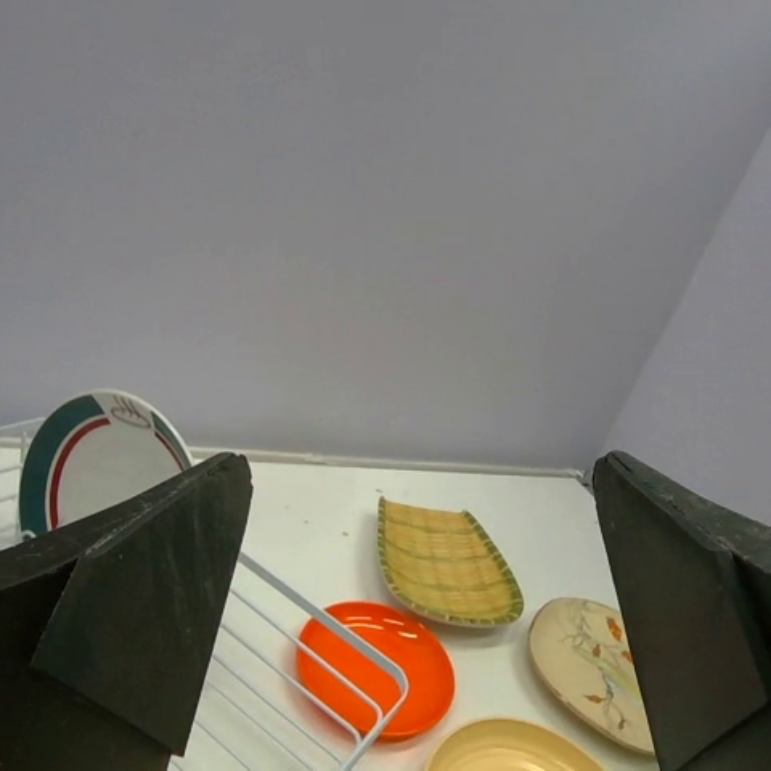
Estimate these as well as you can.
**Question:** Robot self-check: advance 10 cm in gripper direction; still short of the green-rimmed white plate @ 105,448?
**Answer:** yes

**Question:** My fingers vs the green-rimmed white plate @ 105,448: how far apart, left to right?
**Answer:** left by 26.1 cm

